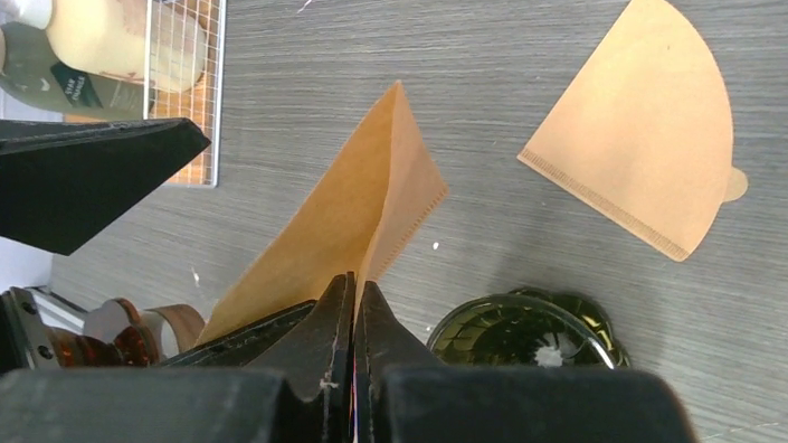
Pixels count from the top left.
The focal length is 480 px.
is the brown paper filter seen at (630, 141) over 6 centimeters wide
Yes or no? yes
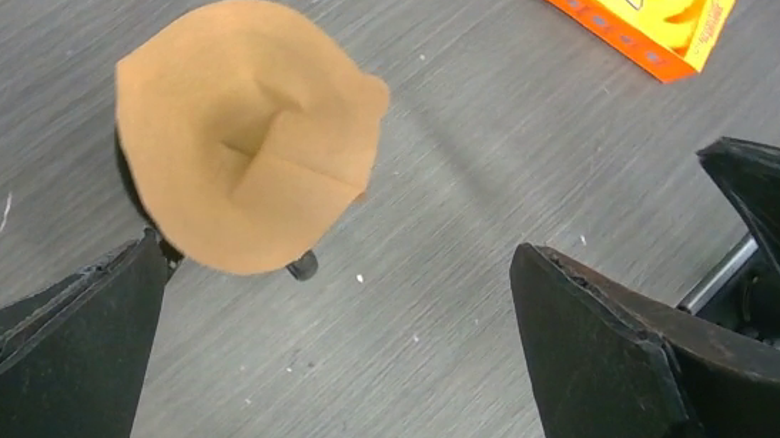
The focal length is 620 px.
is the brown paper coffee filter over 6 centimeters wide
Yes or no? yes
